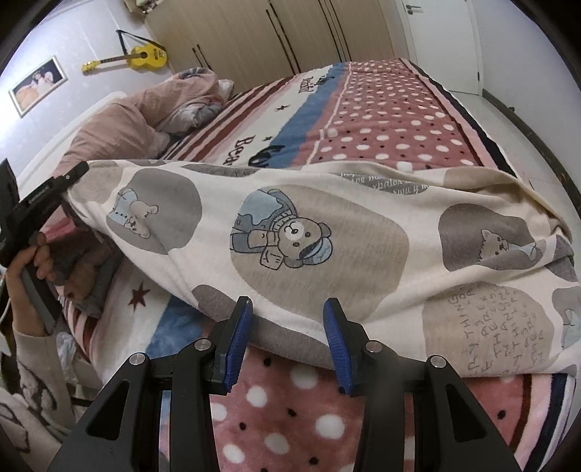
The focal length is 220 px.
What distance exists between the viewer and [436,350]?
0.10m

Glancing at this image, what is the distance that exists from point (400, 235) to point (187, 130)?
3.363 ft

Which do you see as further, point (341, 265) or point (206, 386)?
point (341, 265)

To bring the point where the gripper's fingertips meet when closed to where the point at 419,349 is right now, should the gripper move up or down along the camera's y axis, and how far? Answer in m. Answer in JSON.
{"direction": "down", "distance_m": 0.024}

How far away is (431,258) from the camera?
12.7 centimetres

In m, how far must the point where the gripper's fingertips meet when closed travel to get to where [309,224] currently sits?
0.05

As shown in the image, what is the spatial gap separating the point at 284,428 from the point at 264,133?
0.52 m

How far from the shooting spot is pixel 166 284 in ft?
0.50

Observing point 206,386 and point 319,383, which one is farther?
point 319,383

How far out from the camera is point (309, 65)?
1420 mm

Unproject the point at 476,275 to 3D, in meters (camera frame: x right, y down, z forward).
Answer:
(0.134, 0.020, 0.113)

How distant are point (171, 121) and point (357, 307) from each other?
104.3cm

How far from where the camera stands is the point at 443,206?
0.14m

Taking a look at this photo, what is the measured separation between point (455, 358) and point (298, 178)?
0.17 m

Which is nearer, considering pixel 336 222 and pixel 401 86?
pixel 336 222

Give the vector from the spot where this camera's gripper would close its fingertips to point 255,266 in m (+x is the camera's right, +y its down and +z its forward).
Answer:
(-0.020, -0.024, 0.010)

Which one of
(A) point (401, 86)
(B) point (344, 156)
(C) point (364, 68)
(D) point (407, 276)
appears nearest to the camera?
(D) point (407, 276)

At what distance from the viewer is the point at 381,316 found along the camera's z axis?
0.12m

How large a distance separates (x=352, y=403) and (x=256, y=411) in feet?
0.23

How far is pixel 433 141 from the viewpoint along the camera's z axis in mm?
243

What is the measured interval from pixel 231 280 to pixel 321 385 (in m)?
0.09

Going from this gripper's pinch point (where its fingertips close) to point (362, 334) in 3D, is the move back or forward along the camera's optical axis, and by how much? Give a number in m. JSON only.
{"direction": "back", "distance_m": 0.047}

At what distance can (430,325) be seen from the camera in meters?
0.11

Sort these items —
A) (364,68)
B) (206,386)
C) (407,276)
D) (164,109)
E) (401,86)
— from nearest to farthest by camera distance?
(206,386), (407,276), (401,86), (364,68), (164,109)

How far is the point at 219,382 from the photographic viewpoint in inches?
2.37

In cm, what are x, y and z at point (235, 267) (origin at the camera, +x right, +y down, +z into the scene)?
(-3.2, 1.3, 14.1)

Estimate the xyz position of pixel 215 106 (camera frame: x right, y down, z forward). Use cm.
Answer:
(-34.1, -69.0, 89.7)
